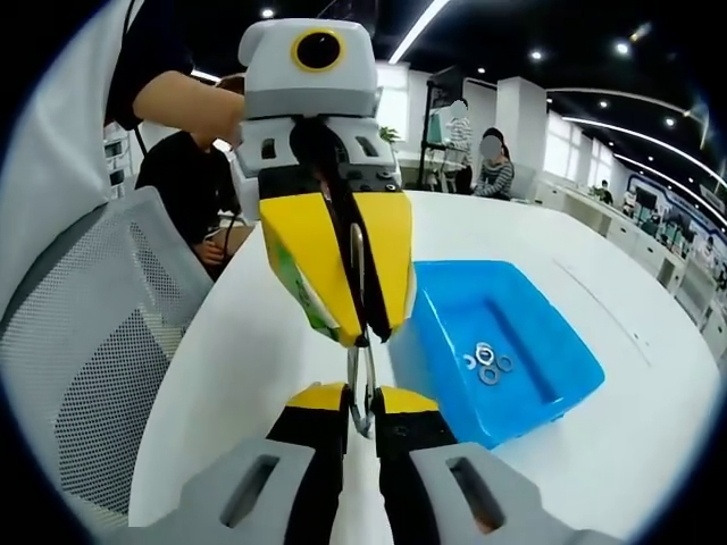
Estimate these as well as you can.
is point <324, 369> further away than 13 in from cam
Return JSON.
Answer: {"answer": false}
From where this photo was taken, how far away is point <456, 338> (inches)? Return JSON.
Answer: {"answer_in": 7.9}
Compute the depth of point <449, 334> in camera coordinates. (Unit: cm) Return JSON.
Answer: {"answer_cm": 20.6}
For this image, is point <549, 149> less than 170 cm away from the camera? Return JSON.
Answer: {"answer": false}
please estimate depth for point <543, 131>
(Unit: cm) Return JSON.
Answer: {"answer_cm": 276.2}
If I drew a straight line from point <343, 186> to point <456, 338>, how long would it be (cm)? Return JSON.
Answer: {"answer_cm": 17.2}
